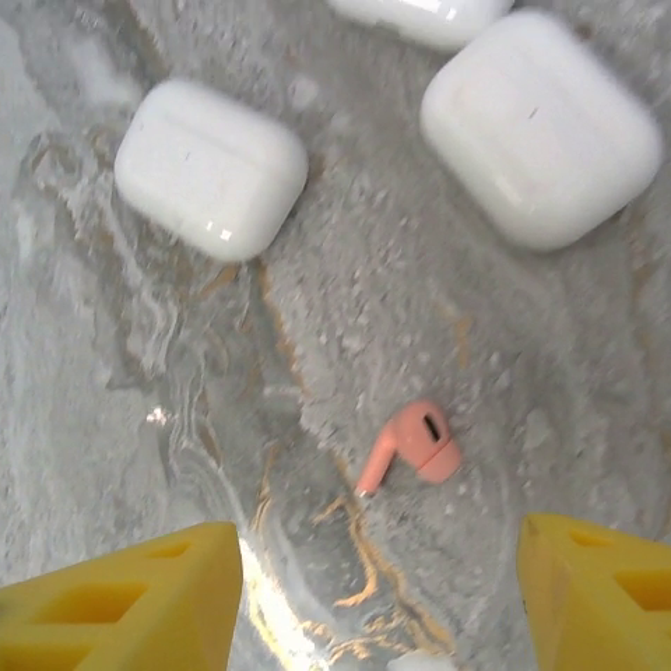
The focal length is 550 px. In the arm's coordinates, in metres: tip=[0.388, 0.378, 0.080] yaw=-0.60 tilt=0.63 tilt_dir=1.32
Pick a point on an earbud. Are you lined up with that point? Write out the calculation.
Earbud: pixel (415, 434)
Where the gripper would land if lowered vertically: (431, 492)
Gap right in the picture ≈ -0.003 m
Gap up in the picture ≈ 0.016 m
Picture right, in the arm's axes = (cos(yaw), sin(yaw)) = (cos(-0.60), sin(-0.60)) = (0.825, -0.565)
Picture up, in the arm's axes = (-sin(yaw), cos(yaw)) = (0.565, 0.825)
Move = gap right × picture right + gap up × picture up = -0.003 × (0.825, -0.565) + 0.016 × (0.565, 0.825) = (0.007, 0.015) m
Goal = tip + move = (0.388, 0.378) + (0.007, 0.015) = (0.395, 0.393) m
Distance to move = √(0.007² + 0.015²) = 0.017 m
Lined up (within 0.02 m)? 0.017 < 0.02, so yes
